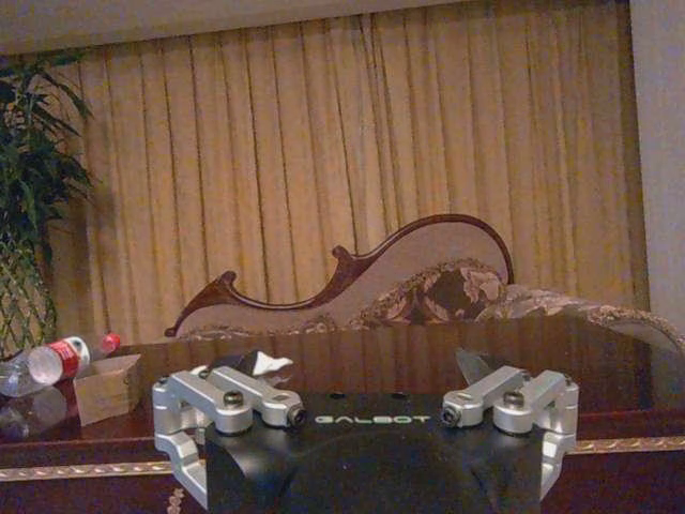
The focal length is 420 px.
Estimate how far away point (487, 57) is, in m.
2.488
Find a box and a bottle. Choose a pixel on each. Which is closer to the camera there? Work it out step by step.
Box: pixel (108, 391), depth ≈ 48.8 cm
Bottle: pixel (58, 361), depth ≈ 64.1 cm
Comparison: 48.8 < 64.1
Answer: box
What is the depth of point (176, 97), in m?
2.576
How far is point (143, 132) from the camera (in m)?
2.595
